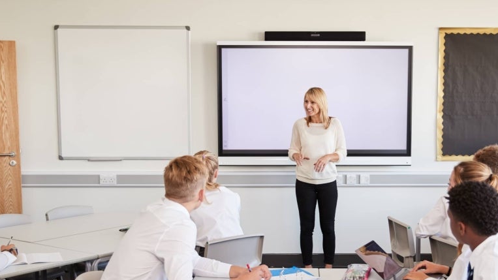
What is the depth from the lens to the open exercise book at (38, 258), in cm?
283.0
